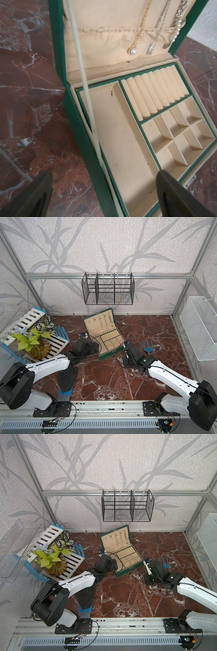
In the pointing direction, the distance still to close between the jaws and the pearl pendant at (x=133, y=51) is 142mm.
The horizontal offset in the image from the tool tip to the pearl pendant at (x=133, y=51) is 46mm right.
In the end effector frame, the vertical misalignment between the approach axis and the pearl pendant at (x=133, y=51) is 76mm up.
